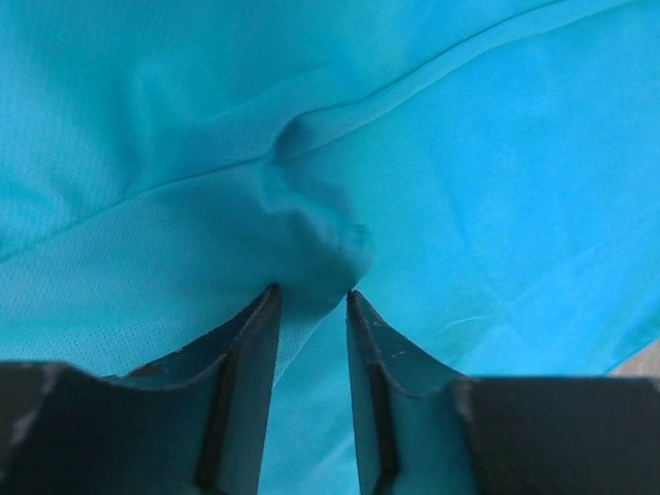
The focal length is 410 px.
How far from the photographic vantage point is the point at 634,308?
0.295 m

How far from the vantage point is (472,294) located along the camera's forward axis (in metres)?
0.209

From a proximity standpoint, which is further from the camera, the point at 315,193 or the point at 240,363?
the point at 315,193

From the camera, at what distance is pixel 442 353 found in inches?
8.46

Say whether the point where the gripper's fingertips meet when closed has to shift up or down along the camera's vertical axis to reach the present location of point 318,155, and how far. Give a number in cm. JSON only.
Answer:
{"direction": "up", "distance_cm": 5.1}

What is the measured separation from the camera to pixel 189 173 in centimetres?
12.6

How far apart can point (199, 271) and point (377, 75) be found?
9.3 cm

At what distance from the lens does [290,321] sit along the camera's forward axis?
16.3 centimetres

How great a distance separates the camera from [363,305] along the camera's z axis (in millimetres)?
125

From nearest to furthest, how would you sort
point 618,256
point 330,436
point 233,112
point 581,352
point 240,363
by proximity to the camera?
1. point 240,363
2. point 233,112
3. point 330,436
4. point 618,256
5. point 581,352

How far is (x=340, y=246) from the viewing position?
0.157m

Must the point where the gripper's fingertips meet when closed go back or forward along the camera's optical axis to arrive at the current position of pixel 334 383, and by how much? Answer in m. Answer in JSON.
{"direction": "forward", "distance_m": 0.038}

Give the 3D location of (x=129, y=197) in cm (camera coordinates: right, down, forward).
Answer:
(-6.1, -1.6, 12.3)

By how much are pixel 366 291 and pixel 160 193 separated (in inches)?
3.66

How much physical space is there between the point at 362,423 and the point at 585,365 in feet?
0.894

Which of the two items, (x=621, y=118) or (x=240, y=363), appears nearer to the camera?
(x=240, y=363)

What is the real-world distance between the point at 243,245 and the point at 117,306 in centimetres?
4.5

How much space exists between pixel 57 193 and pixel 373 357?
0.101 meters

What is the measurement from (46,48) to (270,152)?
0.212ft

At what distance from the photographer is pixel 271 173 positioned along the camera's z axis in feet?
0.457

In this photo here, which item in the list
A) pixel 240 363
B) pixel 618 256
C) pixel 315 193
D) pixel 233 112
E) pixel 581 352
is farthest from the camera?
pixel 581 352

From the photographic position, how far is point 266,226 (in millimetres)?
142

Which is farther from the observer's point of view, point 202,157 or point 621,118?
point 621,118

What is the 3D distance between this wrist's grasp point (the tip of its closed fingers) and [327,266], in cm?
1.6

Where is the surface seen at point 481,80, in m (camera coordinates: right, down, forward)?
(0.062, -0.069, 0.163)

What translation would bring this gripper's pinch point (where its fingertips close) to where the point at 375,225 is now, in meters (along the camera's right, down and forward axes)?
(0.025, -0.028, 0.017)

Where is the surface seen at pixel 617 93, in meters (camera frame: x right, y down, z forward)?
(0.147, -0.080, 0.204)
